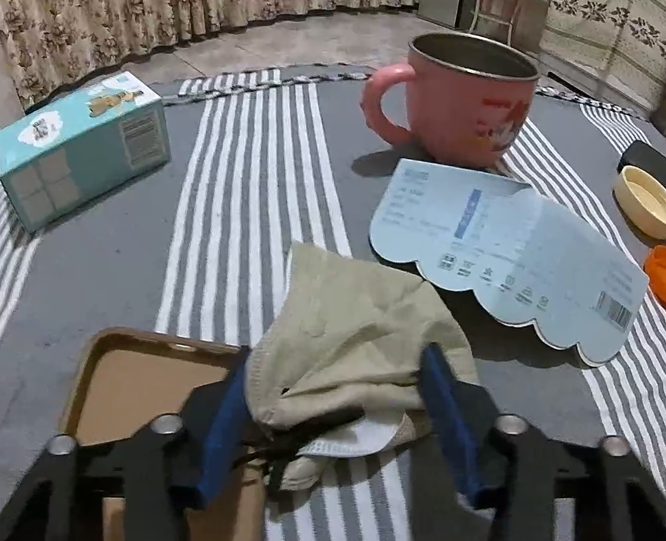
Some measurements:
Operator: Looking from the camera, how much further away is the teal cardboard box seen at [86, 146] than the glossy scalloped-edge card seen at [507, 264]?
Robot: 0.036 meters
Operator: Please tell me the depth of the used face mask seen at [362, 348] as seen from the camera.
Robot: 0.110 meters
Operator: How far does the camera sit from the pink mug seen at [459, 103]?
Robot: 0.170 meters
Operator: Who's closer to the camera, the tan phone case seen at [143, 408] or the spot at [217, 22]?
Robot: the tan phone case seen at [143, 408]
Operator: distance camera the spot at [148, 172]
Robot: 0.206 meters
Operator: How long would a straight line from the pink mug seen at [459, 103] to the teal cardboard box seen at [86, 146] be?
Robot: 0.202 meters
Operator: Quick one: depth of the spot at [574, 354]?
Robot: 0.136 meters
